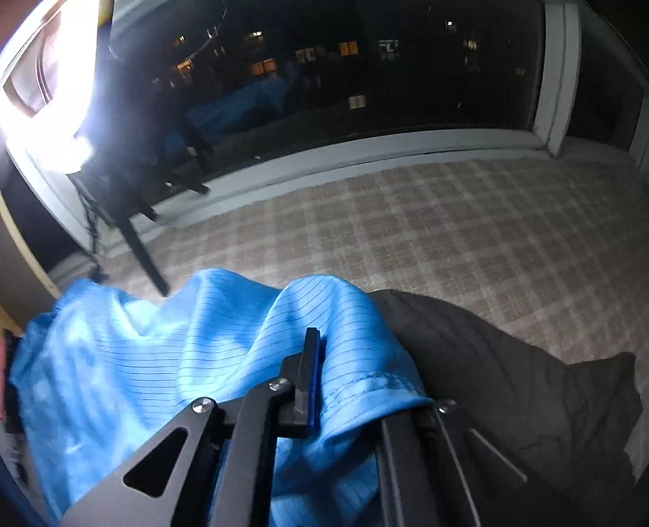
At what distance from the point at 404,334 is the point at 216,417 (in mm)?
143

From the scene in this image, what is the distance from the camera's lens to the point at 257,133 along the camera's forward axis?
292 mm

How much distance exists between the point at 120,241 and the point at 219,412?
0.430 m

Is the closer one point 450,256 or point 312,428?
point 312,428

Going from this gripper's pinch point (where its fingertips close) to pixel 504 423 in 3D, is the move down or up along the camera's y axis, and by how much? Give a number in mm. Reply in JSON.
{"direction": "down", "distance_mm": 70}

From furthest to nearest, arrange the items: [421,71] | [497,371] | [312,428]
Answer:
[421,71]
[497,371]
[312,428]

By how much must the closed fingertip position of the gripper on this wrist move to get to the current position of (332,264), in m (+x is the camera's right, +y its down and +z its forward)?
(0.007, -0.042, 0.105)

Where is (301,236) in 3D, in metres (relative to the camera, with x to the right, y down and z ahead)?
(-0.023, -0.037, 0.261)

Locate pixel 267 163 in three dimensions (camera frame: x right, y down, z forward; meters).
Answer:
(-0.081, -0.154, 0.327)

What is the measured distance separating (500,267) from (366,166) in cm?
21.5

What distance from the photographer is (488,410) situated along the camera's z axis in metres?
0.125

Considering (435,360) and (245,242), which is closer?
(435,360)

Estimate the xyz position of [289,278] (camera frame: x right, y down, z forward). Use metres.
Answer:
(-0.032, 0.007, 0.234)

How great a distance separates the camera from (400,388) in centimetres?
8.0

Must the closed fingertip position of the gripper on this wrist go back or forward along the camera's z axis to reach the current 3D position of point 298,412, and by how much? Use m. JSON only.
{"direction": "back", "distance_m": 0.055}

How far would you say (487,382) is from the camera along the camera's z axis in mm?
137

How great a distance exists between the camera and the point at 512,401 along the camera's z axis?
0.122 metres

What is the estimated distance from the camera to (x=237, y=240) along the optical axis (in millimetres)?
278

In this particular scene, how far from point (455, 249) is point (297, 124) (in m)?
0.252

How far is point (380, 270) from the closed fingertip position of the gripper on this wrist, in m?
0.110

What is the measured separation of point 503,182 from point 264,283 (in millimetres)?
331

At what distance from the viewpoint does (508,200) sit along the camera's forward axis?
0.790 ft

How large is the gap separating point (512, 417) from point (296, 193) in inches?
12.85

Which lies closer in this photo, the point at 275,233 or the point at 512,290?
the point at 512,290

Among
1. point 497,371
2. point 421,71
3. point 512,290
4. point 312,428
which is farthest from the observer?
point 421,71

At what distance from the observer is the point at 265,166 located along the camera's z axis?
0.326 meters

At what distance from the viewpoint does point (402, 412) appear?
70 mm
